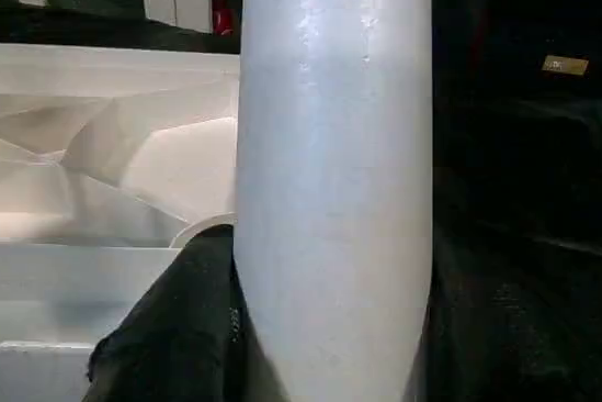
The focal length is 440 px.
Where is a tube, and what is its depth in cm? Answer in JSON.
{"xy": [334, 190], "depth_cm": 8.1}
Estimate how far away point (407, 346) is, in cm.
8.1
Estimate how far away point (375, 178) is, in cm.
8.2
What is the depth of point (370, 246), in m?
0.080
